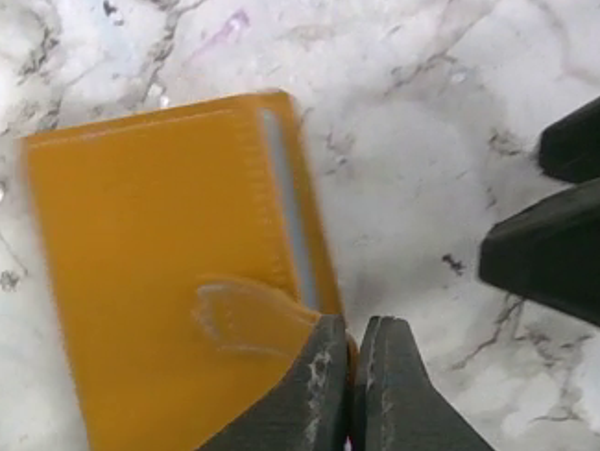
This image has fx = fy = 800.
Which is further off, point (207, 409) or point (421, 268)? Use a full sentence.
Of point (207, 409) and point (421, 268), the more remote from the camera is point (421, 268).
closer one? point (589, 122) / point (6, 276)
Use a full sentence.
Looking at point (589, 122) and point (6, 276), what sits nearer the lens is point (589, 122).
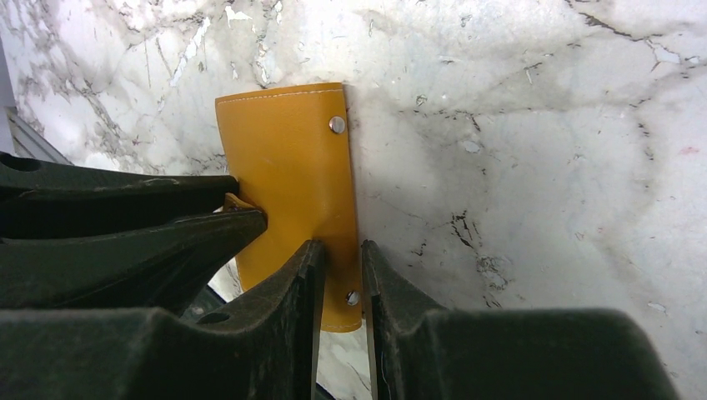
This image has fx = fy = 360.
Which is further off, point (596, 42) or point (433, 197)? Use a full sentence.
Of point (596, 42) and point (433, 197), the more remote from the camera is point (433, 197).
closer one? point (42, 27) / point (117, 125)
Use a full sentence.
Looking at point (42, 27) and point (117, 125), what sits nearer the lens is point (117, 125).
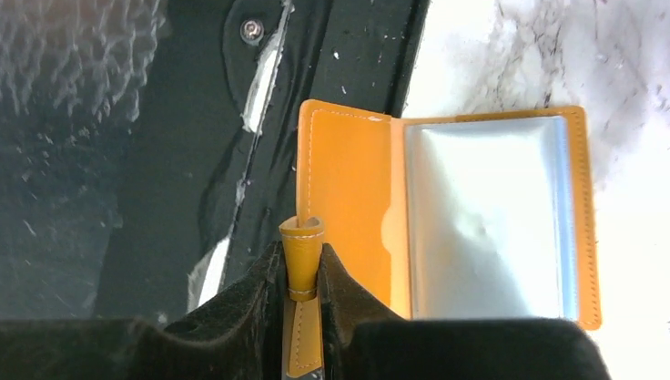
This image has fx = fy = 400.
Which is further off, point (578, 236) or point (268, 293)? Use a full sentence.
Of point (578, 236) and point (268, 293), the more remote from the camera is point (578, 236).
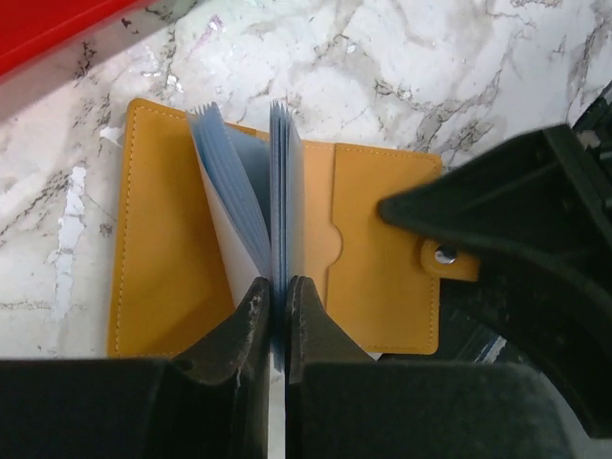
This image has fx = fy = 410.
Which is further off, point (71, 65) or point (38, 32)? Use a full sentence.
Of point (71, 65) and point (38, 32), the more remote from the camera is point (71, 65).
